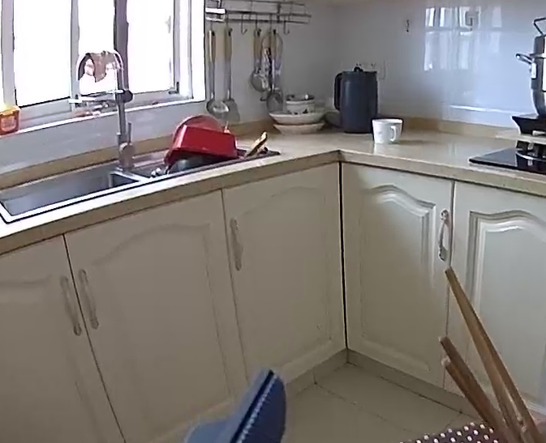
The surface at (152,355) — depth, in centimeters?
It's roughly 119.1 cm from the lens.
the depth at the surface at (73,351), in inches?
Approximately 41.2 in.
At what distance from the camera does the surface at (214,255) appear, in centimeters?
That's 127.2 cm.
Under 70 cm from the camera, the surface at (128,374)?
no
